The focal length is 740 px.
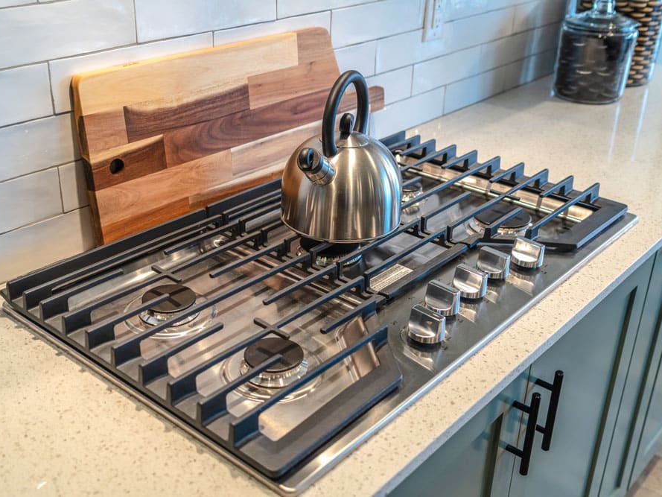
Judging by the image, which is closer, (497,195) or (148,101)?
(148,101)

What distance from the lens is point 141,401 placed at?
0.86 metres

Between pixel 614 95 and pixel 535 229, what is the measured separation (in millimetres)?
995

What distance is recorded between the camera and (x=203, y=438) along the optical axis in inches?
31.5

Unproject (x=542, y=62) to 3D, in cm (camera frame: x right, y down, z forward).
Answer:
(65, -57, 227)

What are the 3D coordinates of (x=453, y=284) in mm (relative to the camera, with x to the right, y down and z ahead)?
(178, 52, 1079)

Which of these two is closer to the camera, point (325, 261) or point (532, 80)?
point (325, 261)

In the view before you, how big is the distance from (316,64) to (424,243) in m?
0.50

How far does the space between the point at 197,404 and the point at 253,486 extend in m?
0.11

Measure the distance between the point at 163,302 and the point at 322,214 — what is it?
0.84 feet

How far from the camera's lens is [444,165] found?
4.85ft

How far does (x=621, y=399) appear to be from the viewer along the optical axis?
59.6 inches

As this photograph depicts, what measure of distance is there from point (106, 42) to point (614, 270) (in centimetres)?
87

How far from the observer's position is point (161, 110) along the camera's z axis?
1179mm

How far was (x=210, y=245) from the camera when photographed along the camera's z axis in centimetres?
121

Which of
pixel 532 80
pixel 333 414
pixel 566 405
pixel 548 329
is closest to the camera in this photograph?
pixel 333 414

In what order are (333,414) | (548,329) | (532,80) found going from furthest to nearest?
(532,80)
(548,329)
(333,414)

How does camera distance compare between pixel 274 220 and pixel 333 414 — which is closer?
pixel 333 414

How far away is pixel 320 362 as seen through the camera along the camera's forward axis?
0.96 m

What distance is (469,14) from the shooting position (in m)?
1.85

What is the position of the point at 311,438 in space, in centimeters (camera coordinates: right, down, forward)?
(-2, 20, 77)

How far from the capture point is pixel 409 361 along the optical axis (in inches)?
36.5

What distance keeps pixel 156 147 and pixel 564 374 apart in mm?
751
